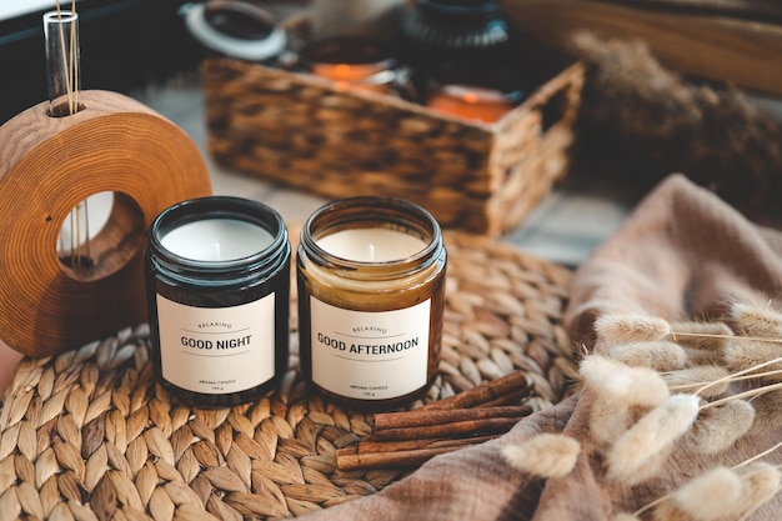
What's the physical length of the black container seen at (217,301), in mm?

approximately 105 mm

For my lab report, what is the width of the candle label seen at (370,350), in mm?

approximately 58 mm

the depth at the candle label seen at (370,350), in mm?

approximately 678 mm

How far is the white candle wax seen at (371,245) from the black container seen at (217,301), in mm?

approximately 93 mm

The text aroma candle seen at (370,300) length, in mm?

approximately 106 mm

